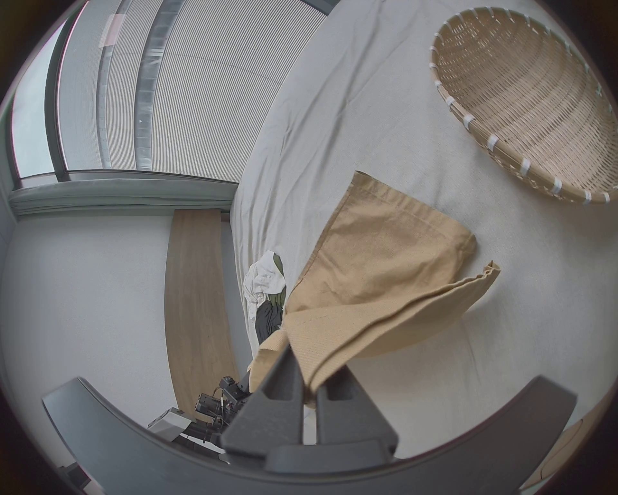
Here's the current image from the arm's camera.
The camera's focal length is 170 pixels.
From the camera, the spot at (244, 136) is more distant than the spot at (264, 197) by 268 millimetres.
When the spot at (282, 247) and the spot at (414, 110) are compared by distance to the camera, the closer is the spot at (414, 110).
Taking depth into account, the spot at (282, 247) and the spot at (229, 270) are 789 millimetres apart.
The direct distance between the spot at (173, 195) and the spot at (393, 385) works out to 1511 millimetres.
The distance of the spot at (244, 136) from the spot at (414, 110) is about 1099 millimetres.
